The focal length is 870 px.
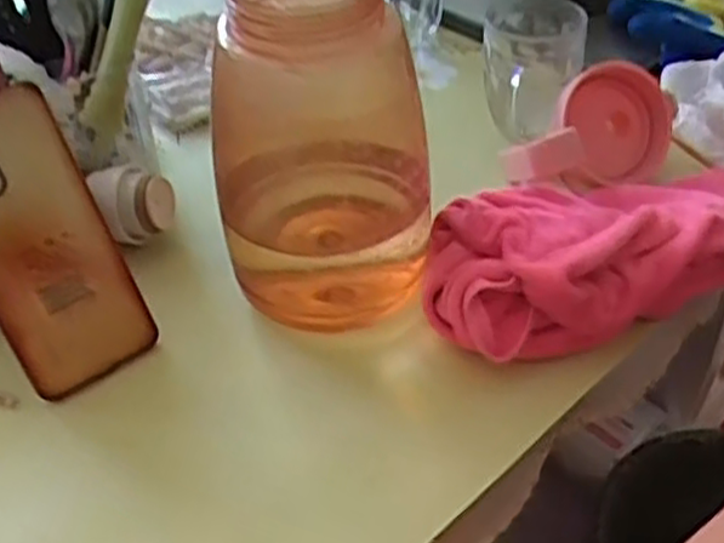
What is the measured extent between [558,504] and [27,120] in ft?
1.947

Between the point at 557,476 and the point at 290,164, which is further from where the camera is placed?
the point at 557,476

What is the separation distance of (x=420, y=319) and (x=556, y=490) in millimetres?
384

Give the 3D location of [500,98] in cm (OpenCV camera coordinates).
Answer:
(10.6, -13.2, 66.0)

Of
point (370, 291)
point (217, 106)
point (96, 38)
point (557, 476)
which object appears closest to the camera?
point (217, 106)

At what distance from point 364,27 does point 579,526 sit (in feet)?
1.907

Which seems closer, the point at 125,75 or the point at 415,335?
the point at 415,335

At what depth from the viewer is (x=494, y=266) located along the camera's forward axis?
507mm

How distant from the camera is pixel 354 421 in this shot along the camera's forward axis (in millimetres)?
498

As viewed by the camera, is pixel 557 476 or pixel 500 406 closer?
pixel 500 406

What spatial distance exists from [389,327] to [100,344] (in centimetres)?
16.9

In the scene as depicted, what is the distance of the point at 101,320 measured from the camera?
50.7cm

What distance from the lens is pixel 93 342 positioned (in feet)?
1.660

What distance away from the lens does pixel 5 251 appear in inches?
19.01

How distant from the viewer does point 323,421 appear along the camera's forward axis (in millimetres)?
500

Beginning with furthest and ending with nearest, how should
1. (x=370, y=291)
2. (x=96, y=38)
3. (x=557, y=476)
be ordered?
1. (x=557, y=476)
2. (x=96, y=38)
3. (x=370, y=291)

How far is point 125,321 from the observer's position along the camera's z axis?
1.690ft

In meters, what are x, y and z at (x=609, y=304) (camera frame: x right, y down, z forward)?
(0.141, 0.019, 0.485)

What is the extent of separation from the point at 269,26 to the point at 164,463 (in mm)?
239

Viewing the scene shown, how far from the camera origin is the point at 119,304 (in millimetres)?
513

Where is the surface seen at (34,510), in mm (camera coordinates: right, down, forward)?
(-170, 125, 460)

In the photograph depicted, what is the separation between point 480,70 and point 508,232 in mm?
191

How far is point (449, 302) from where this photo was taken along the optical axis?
1.660 feet
